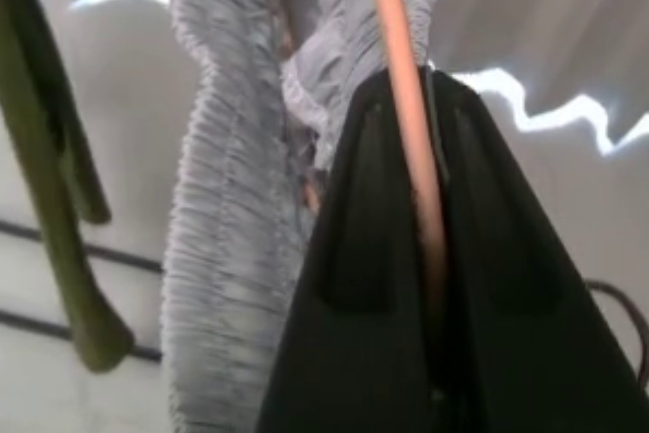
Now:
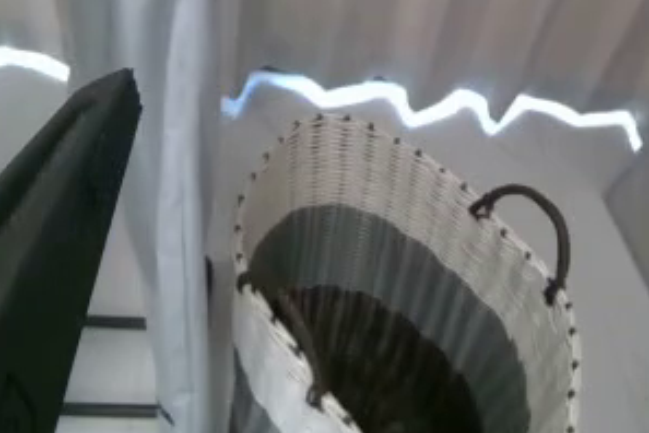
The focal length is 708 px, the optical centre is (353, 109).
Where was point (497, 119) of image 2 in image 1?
[615, 138]
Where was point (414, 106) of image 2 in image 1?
[530, 107]
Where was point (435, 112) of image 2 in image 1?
[551, 118]
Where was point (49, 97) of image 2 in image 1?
[173, 34]
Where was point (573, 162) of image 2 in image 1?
out of view
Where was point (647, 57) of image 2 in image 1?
out of view
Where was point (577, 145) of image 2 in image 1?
out of view
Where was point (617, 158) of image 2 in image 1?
out of view
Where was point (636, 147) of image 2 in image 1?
out of view
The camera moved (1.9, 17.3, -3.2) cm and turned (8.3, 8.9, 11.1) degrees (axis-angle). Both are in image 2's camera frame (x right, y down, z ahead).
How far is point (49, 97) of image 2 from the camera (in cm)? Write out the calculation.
Same point in image 1: (173, 34)
Lens distortion: small
Corrected for the turn = (173, 34) rotated by (-8.3, -8.9, -11.1) degrees = (49, 184)
Parallax in y = 184 − 97 = 87 px
Pixels from centre = 184 − 109 = 75 px
Depth = (focal length × move down − pixels from centre × move ahead) / parallax = (708 × 17.3 − 75 × (-3.2)) / 87 = (12248.4 − (-240)) / 87 = 12488.4 / 87 = 143.5 cm
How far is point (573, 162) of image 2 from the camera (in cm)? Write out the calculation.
Same point in image 1: out of view, so can't triangulate
Depth ≈ 163.1 cm
